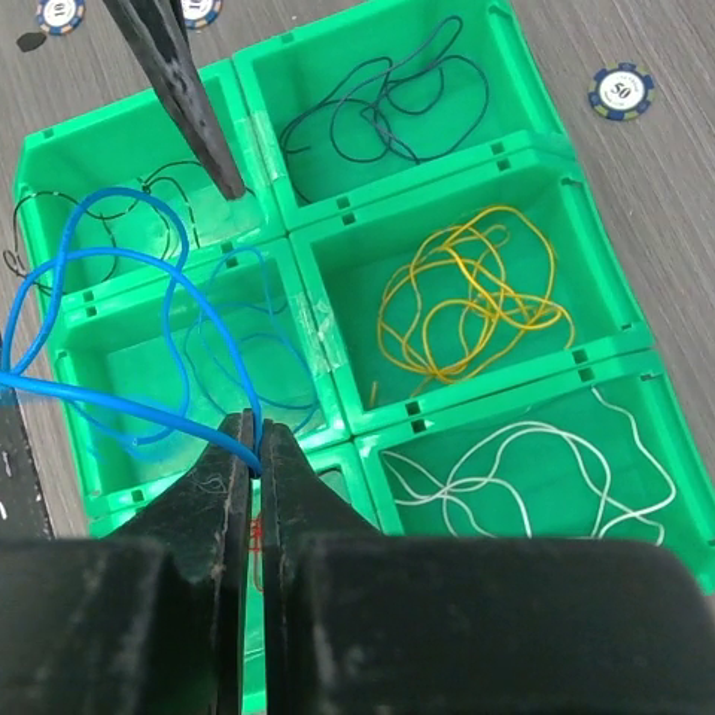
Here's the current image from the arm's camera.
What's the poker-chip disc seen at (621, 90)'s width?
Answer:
I'd put it at 3.9 cm.
